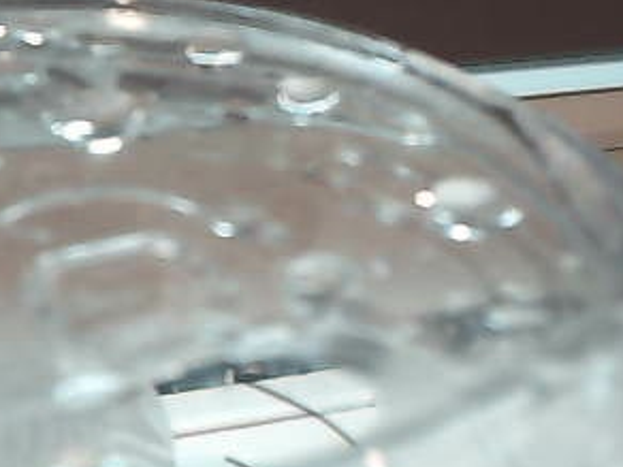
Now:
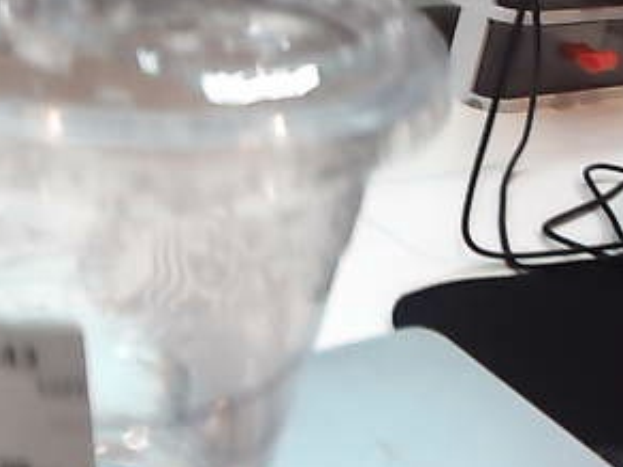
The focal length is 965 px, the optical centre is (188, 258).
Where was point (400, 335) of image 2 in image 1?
out of view
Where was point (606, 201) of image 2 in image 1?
out of view
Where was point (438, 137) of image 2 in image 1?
out of view
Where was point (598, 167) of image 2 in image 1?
out of view
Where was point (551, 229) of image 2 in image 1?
out of view
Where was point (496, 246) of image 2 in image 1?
out of view
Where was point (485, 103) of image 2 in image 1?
out of view
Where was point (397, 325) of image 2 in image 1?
out of view
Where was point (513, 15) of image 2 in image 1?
out of view
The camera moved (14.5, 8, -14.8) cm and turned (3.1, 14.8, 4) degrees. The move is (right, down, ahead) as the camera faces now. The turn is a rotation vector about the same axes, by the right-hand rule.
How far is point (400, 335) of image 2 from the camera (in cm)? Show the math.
Match in image 1: out of view, so can't triangulate
Estimated depth ≈ 29.8 cm
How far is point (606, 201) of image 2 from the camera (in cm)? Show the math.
Match in image 1: out of view, so can't triangulate
Estimated depth ≈ 45.1 cm
